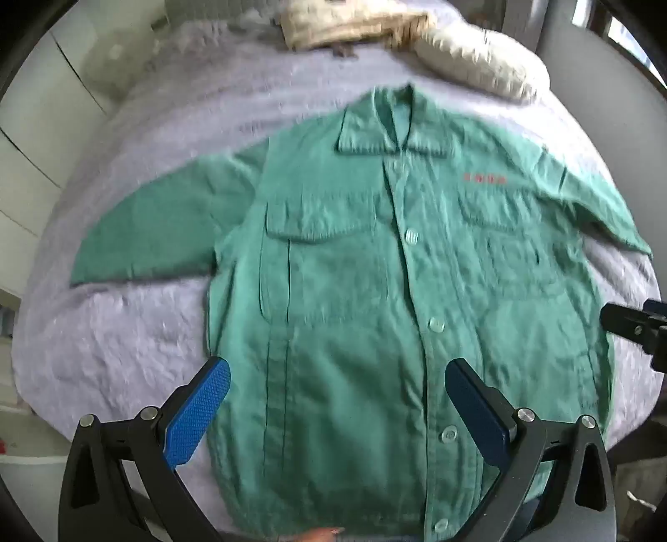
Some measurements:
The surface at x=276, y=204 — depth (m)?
about 0.314 metres
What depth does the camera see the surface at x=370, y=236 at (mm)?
about 288 millimetres
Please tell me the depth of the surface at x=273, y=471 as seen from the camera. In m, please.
about 0.199 metres
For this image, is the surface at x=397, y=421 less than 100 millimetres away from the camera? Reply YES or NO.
NO
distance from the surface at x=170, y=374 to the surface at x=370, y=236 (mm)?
about 298 millimetres
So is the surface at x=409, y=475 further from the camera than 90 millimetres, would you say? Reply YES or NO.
YES
